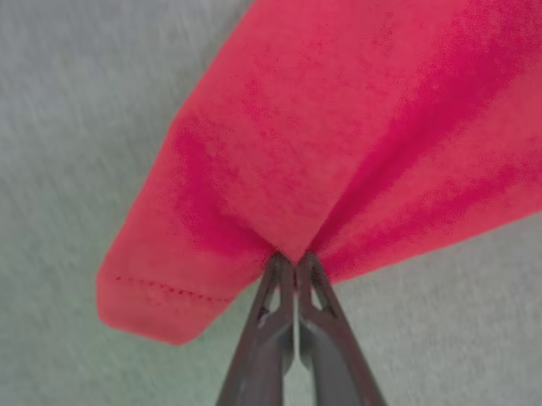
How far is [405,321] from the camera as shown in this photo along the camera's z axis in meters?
0.14

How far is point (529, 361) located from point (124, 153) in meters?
0.18

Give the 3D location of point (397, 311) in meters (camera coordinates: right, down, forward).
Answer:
(0.049, 0.042, 0.137)

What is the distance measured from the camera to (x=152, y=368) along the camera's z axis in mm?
139

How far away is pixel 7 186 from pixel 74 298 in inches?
1.75

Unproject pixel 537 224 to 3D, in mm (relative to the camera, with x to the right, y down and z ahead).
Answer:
(103, 8, 133)

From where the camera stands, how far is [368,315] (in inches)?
5.41

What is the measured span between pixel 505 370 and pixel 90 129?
181 mm

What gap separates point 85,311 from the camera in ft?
0.45

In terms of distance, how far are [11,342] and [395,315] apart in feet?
0.47

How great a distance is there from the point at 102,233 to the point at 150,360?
0.05 m

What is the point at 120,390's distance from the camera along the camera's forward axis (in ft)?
0.46

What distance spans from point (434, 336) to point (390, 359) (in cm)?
2.0

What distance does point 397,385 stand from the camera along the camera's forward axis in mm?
142

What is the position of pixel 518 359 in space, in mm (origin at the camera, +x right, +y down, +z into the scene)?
(103, 66, 143)

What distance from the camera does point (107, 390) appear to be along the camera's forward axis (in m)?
0.14

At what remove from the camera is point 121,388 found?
141 mm

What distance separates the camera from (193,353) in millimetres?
138
